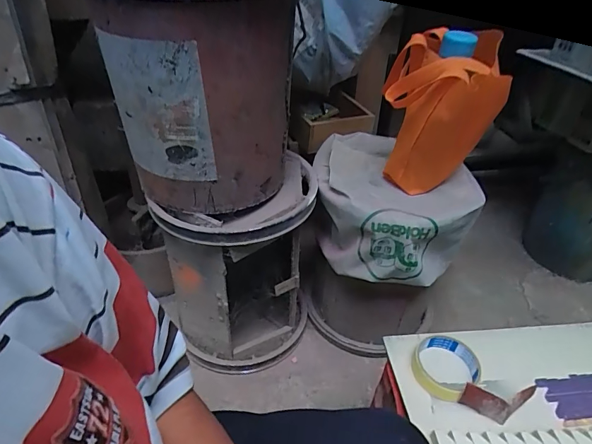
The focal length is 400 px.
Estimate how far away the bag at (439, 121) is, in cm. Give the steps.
Opposite edges: (430, 29), (430, 190)
Physical size ~ 26.6 cm
Size in the image = 190 - 29 = 161 px
Distance from the camera = focal length * physical size / size in the image = 400 * 26.6 / 161 = 66.1 cm
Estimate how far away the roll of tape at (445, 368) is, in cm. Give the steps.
Opposite edges: (411, 368), (480, 368)
Physical size ~ 9.2 cm
Size in the image = 480 - 411 = 69 px
Distance from the camera = focal length * physical size / size in the image = 400 * 9.2 / 69 = 53.3 cm
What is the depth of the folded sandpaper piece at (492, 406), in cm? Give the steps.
Opposite edges: (461, 394), (532, 395)
Physical size ~ 8.6 cm
Size in the image = sqrt((532 - 461)**2 + (395 - 394)**2) = 71 px
Distance from the camera = focal length * physical size / size in the image = 400 * 8.6 / 71 = 48.5 cm
